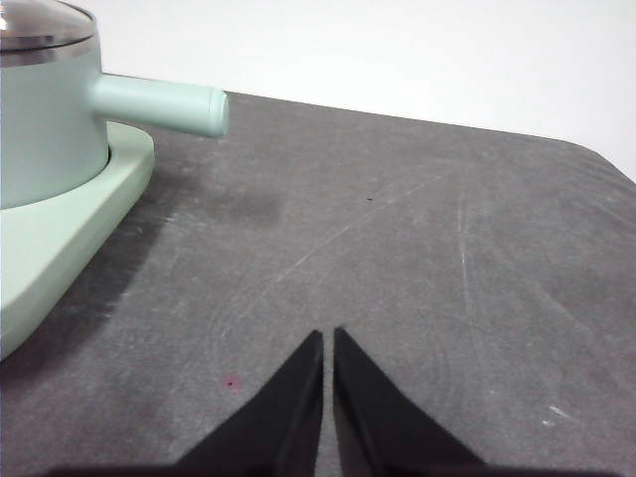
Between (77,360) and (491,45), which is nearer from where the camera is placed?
(77,360)

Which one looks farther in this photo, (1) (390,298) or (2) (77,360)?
(1) (390,298)

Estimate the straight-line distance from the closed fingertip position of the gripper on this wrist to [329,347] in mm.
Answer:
163

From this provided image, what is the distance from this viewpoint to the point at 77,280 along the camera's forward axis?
0.975 ft

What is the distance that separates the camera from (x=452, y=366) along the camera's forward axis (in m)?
0.283

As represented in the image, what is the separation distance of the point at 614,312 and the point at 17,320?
1.304 feet

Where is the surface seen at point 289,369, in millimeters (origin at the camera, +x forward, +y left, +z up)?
(97, 8, -29)

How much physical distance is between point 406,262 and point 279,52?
435 millimetres

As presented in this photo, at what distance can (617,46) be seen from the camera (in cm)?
63.7

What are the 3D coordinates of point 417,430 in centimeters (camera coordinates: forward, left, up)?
(7.4, -1.5, -3.2)

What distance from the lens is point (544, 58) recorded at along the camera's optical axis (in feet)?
2.137

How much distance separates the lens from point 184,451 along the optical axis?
213mm

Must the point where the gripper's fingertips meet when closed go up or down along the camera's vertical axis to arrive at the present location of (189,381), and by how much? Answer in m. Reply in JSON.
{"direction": "down", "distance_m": 0.049}

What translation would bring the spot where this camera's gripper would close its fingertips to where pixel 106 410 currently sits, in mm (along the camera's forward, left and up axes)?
(101, 110, -57)

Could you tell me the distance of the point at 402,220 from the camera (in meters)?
0.430

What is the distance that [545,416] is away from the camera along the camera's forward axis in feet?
0.855

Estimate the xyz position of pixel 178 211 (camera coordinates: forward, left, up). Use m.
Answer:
(0.385, 0.127, 0.022)

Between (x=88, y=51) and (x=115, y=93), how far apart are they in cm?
2.8

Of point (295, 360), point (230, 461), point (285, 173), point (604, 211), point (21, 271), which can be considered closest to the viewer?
point (230, 461)

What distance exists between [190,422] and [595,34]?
712 millimetres

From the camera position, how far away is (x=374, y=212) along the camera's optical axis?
435 millimetres

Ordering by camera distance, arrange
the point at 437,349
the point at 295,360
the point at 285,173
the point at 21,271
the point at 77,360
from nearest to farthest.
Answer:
the point at 295,360 < the point at 21,271 < the point at 77,360 < the point at 437,349 < the point at 285,173

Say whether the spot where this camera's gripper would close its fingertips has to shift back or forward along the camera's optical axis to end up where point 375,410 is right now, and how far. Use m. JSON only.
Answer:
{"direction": "back", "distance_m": 0.043}

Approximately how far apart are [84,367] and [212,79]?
1.761 feet

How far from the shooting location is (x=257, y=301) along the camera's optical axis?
1.006ft

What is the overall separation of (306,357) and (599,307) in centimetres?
33.8

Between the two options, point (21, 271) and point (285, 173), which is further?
point (285, 173)
